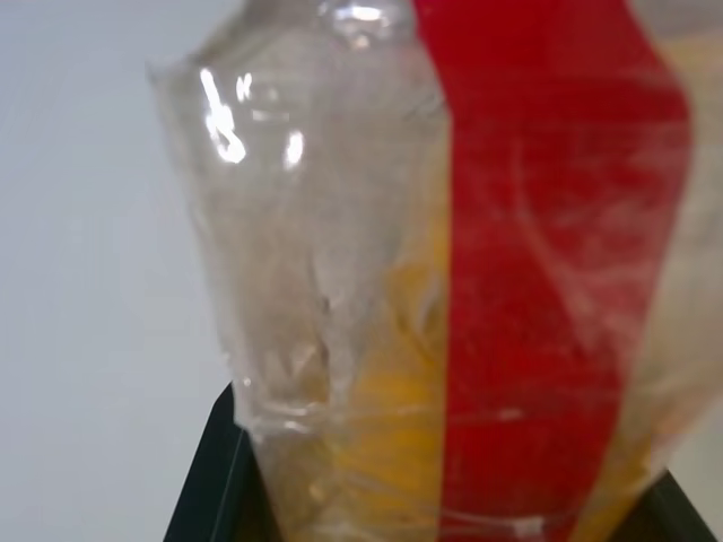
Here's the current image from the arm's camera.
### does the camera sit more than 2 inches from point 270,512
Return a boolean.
True

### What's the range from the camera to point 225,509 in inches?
About 2 inches from the camera.

